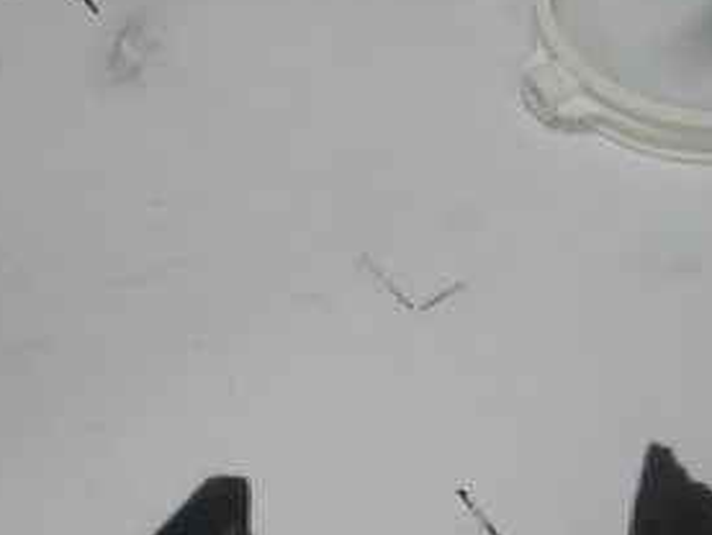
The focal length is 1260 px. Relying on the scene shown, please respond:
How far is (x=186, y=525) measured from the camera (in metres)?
0.11

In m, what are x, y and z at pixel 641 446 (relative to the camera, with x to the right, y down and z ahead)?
(0.084, 0.052, 0.364)

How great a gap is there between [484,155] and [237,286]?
95 mm

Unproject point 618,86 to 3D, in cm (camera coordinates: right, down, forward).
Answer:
(8.8, -6.1, 41.6)

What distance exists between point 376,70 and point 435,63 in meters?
0.02

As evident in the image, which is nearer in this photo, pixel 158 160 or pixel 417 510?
pixel 417 510

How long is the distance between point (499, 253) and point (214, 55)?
0.13 m

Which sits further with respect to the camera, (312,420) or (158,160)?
(158,160)

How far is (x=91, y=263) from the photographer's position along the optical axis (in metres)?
0.41

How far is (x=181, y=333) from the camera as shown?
15.59 inches

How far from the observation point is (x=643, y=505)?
0.387 ft

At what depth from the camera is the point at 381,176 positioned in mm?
424

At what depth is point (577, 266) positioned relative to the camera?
399 millimetres

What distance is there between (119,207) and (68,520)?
10.9 centimetres

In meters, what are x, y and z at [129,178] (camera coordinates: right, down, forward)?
(-0.075, -0.030, 0.430)

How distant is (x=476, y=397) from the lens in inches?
14.81

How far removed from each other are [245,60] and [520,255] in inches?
5.02

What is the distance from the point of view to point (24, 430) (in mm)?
382

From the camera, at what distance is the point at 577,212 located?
410mm

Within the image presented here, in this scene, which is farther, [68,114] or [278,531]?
[68,114]

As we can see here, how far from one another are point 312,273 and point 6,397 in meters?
0.10
